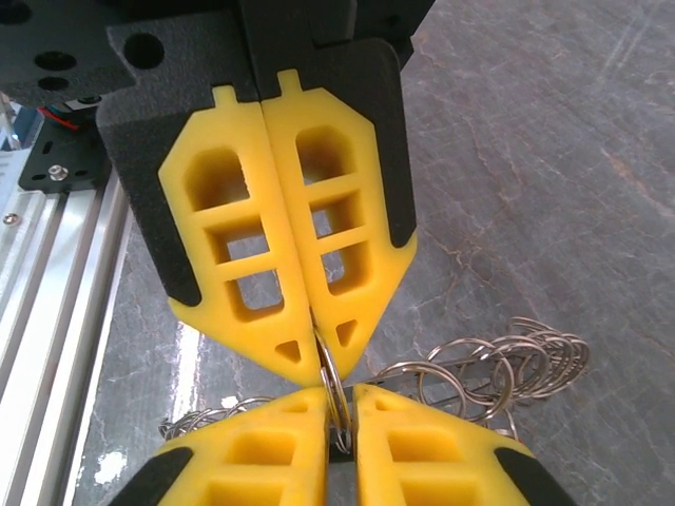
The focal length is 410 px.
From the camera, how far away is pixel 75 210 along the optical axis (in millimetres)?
330

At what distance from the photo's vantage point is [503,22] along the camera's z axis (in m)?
0.448

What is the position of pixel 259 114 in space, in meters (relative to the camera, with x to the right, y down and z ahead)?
(-0.014, -0.024, 0.072)

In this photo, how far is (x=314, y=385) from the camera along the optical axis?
9.1 cm

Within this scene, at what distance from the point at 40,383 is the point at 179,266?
9.98 inches

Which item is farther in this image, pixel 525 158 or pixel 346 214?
pixel 525 158

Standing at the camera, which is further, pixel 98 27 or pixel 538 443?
pixel 538 443

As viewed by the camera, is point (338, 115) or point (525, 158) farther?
point (525, 158)

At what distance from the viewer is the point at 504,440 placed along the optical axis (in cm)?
6.6

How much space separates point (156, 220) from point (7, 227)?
33.9 cm

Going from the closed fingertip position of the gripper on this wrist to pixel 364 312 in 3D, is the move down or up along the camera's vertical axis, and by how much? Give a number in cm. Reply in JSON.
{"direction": "up", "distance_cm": 2.2}

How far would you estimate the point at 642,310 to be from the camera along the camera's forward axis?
265mm

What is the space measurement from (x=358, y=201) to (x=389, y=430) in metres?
0.043

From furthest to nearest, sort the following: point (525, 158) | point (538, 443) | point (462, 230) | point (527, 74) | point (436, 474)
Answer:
point (527, 74) > point (525, 158) > point (462, 230) > point (538, 443) > point (436, 474)

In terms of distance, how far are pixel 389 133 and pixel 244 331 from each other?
49 mm

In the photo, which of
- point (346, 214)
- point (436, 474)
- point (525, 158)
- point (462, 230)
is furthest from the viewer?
point (525, 158)

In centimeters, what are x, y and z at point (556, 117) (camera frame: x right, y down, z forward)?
(19.1, -11.8, 36.4)

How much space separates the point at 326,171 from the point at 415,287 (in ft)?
0.654

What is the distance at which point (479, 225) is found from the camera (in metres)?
0.305

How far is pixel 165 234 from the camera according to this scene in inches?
2.92

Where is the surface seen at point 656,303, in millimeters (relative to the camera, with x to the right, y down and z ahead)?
(206, 35, 267)

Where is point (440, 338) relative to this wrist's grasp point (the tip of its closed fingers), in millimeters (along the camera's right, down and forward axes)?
(62, 21, 167)

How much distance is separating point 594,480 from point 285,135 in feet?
0.807

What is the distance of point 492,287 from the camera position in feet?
0.911

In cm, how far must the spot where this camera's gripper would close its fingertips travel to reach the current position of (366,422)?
2.2

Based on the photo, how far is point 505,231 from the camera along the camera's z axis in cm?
30.1

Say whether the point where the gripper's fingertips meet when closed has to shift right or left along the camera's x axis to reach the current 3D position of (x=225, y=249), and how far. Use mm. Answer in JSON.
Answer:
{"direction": "left", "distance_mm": 24}
